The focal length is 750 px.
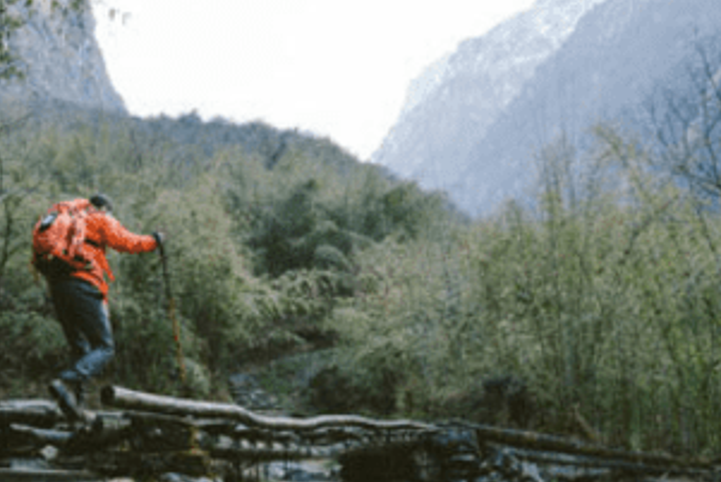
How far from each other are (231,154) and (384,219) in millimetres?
7101

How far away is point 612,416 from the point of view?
944 centimetres

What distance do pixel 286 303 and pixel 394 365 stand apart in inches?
218

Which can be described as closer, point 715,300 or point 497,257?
point 715,300

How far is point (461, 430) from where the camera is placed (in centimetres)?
836

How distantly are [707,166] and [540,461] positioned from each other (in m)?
3.73

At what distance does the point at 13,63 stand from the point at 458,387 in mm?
8667

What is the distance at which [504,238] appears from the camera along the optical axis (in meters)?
11.4

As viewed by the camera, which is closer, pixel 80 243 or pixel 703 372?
pixel 80 243

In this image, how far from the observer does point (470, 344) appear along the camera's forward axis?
39.0 ft

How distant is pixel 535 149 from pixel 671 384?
3.20m

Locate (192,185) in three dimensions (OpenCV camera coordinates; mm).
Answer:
(-4367, -1426, 19029)

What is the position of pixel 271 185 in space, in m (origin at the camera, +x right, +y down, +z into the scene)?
(-3.29, -1.97, 27.10)

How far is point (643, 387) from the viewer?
9331 mm

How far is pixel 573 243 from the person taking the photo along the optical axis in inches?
374

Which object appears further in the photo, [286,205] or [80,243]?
[286,205]

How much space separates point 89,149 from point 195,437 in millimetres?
18326

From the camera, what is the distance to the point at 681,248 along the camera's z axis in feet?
29.4

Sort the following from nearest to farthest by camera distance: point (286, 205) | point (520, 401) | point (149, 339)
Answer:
point (520, 401) → point (149, 339) → point (286, 205)

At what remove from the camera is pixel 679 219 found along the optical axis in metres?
9.34

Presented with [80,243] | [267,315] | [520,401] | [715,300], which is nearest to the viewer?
[80,243]

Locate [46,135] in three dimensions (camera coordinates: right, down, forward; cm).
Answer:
(-1059, -360, 2407)

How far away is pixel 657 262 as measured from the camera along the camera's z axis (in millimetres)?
9151
